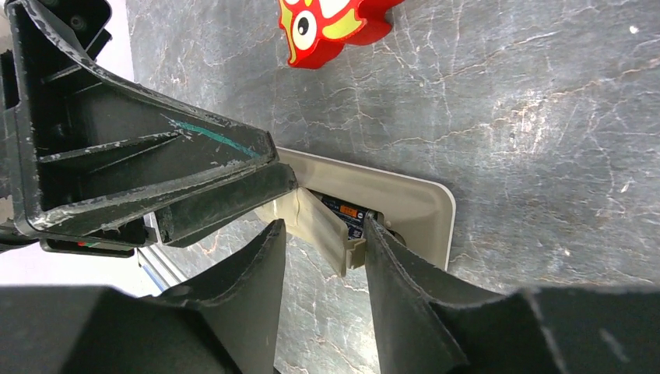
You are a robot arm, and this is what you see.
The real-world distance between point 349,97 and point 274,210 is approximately 0.082 meters.
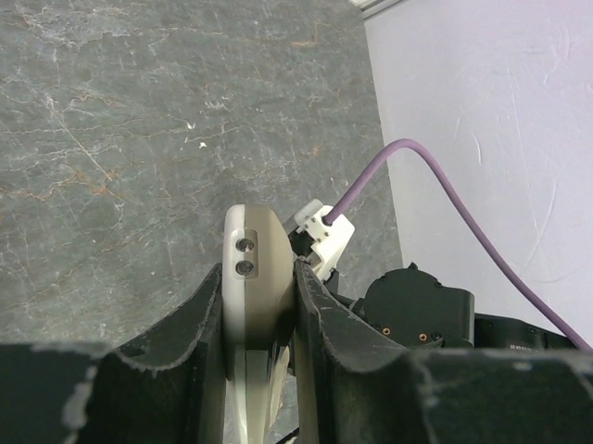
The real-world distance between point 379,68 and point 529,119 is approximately 0.315 meters.
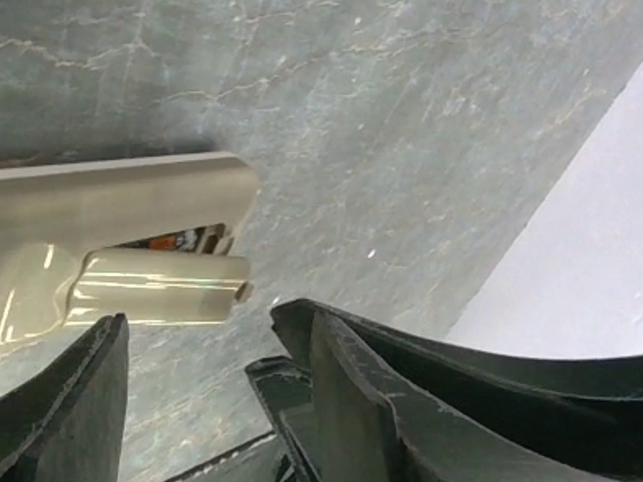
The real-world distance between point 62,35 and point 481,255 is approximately 0.626 meters.
